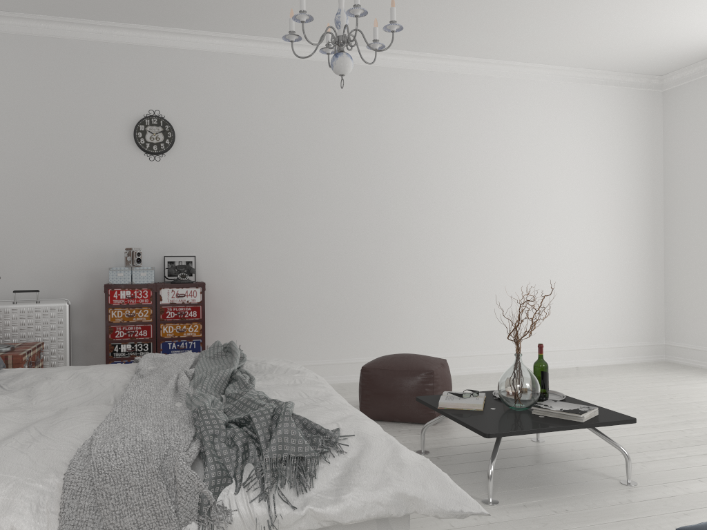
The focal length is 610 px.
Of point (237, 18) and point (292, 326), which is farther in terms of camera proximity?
point (292, 326)

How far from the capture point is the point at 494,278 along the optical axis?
5.98 metres

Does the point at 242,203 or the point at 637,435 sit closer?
the point at 637,435

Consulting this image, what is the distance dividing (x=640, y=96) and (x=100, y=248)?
5.56 metres

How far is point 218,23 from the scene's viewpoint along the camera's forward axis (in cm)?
494

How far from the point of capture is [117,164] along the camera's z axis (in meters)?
4.99

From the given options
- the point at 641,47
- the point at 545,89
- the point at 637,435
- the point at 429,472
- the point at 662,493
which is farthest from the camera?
the point at 545,89

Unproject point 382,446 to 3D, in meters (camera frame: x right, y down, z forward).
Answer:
(0.09, 0.58, 1.96)

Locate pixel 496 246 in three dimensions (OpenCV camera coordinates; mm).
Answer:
(1402, -179, 5992)

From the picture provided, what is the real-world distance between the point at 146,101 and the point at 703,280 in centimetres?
550

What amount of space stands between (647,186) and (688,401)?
2.70m

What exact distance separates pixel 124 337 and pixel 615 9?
4.58 meters

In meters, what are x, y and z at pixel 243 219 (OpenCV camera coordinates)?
(-0.95, -0.39, 5.28)

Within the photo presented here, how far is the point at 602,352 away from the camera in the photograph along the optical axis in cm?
634

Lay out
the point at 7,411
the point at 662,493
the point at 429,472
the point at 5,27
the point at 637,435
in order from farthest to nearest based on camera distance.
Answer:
the point at 5,27 → the point at 637,435 → the point at 662,493 → the point at 7,411 → the point at 429,472

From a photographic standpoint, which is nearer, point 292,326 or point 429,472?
point 429,472

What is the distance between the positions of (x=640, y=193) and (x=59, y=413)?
239 inches

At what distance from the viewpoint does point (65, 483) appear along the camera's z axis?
5.29 feet

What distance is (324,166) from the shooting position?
5489 millimetres

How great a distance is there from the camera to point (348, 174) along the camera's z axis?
5.56 meters

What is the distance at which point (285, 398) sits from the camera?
2.53m

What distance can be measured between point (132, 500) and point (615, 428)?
3.24 metres

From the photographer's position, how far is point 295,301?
17.8 ft
